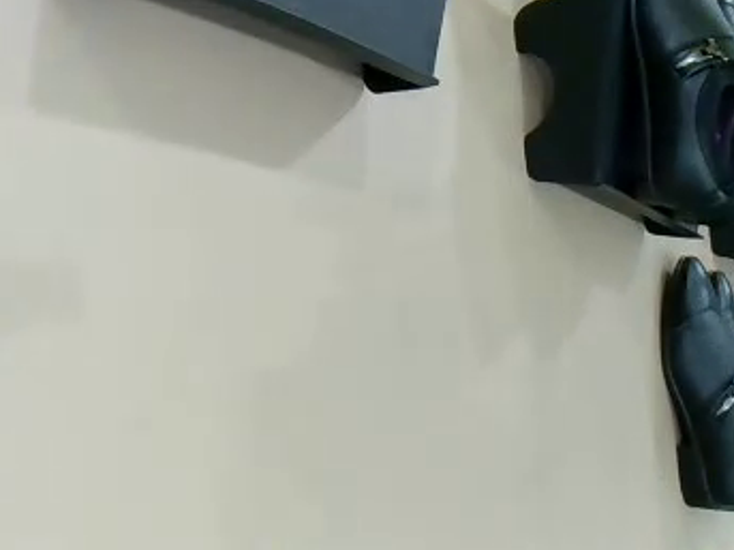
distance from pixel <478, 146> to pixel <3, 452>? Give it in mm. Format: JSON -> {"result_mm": 403}
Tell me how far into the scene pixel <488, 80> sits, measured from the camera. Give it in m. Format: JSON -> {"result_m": 0.604}
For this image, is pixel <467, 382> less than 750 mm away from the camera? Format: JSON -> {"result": true}
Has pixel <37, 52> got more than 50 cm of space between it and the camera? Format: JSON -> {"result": false}
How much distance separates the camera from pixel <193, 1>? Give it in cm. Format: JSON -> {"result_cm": 40.5}
